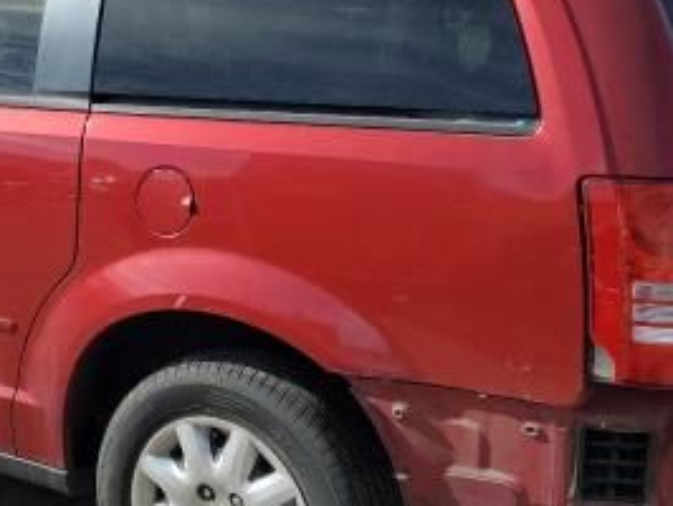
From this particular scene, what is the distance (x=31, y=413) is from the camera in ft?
10.4

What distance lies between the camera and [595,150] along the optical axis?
2511mm

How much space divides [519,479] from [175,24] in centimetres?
127

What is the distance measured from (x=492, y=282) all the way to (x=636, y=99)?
0.44 meters

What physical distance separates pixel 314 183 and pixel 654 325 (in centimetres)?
72

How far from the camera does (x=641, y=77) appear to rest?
101 inches

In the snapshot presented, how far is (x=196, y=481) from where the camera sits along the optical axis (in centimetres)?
296

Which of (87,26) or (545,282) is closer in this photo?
(545,282)

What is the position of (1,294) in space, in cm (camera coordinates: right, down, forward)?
(-83, 11, 313)

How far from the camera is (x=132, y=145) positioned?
9.54ft

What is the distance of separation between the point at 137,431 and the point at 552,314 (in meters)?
1.03

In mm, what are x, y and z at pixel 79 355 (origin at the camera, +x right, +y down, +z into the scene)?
(-613, 247, 3031)

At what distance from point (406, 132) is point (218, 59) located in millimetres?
507

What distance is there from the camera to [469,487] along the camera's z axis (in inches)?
107

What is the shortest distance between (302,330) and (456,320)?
1.09ft

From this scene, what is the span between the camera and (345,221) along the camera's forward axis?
2.68m

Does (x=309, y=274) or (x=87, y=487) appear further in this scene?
(x=87, y=487)

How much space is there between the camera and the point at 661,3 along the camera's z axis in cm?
269

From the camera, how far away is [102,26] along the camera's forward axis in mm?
3043

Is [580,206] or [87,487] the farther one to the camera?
[87,487]

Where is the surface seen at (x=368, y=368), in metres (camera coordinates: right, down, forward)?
(0.06, 0.24, 2.71)
